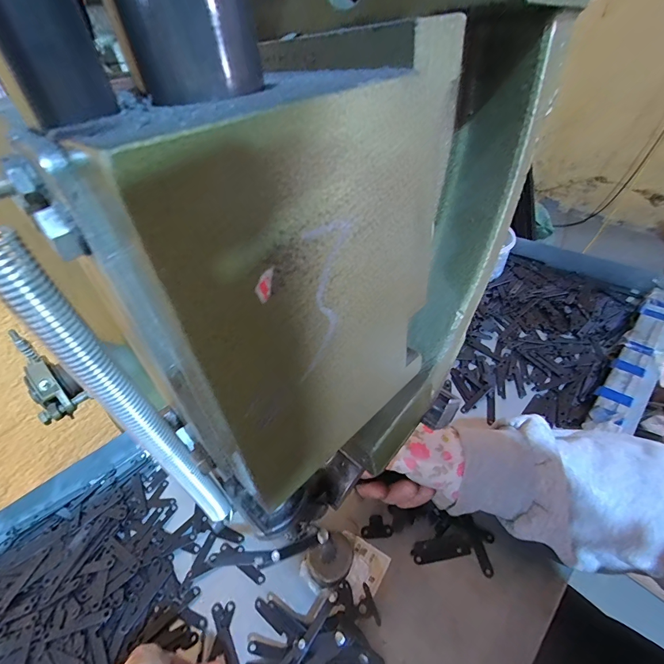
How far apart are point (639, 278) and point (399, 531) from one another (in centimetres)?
53.3

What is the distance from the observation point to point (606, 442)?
0.307 m

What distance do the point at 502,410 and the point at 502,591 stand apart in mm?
187

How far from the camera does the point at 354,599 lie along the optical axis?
0.293 m

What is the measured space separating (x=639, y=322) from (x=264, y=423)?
583mm

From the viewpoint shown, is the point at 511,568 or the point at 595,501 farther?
the point at 511,568

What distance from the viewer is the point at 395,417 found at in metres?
0.198

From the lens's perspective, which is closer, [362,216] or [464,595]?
[362,216]

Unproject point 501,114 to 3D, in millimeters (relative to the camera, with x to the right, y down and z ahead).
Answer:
(70, -90, 148)

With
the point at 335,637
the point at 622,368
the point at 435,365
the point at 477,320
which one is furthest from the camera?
the point at 477,320

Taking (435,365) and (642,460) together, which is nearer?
(435,365)

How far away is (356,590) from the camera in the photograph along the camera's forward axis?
0.977 ft

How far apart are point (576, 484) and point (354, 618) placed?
20.1 centimetres

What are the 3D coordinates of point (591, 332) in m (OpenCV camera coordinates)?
(0.362, 0.000, 0.499)

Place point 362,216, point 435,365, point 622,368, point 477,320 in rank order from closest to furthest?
point 362,216
point 435,365
point 622,368
point 477,320

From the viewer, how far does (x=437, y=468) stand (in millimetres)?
278

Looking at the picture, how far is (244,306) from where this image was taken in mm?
81

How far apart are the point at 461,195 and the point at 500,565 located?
0.310 meters

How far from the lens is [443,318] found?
0.591ft

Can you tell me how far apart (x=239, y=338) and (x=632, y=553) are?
343mm

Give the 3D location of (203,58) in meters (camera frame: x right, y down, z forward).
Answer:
(-0.030, -0.063, 0.083)

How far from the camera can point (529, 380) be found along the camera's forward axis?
448mm

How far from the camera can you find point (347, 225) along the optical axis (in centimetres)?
9.3
